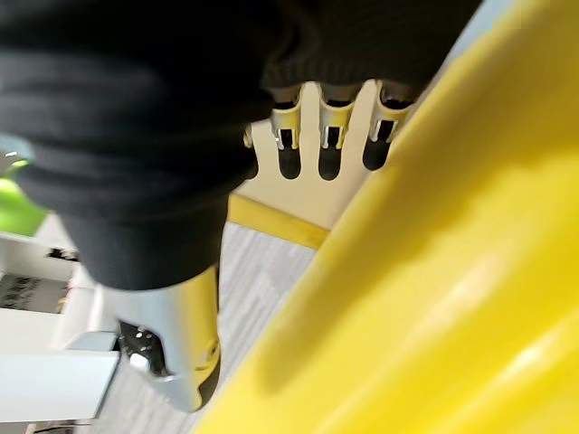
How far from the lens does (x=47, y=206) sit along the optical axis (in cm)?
6.3

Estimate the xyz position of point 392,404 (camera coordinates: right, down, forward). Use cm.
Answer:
(6.3, 9.4, 15.4)

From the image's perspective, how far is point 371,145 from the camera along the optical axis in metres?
0.143

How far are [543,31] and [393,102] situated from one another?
12.2 cm

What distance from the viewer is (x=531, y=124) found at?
14.2cm

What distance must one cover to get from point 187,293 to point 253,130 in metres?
0.181

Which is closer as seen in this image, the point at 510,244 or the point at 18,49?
the point at 18,49

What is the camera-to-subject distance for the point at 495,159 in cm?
14.7

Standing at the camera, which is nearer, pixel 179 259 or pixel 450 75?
pixel 179 259

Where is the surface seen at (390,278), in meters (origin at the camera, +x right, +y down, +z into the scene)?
(0.065, 0.027, 0.161)

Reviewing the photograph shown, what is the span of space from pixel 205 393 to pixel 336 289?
9.6cm

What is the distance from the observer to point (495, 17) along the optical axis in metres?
0.198

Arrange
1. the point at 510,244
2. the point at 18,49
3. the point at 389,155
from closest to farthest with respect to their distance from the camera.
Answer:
the point at 18,49 < the point at 510,244 < the point at 389,155

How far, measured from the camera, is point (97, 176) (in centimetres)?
4.9

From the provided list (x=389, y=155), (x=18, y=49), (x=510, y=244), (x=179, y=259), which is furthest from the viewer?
(x=389, y=155)

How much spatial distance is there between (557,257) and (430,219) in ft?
0.185

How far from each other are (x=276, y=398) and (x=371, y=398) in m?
0.060

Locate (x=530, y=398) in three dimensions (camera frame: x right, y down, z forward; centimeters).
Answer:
(14.0, 9.2, 15.4)

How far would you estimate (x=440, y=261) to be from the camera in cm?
14.9

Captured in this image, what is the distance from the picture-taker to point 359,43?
6.1cm

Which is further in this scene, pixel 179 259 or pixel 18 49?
pixel 179 259

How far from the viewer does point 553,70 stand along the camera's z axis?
0.139 meters

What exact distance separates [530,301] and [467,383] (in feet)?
0.180
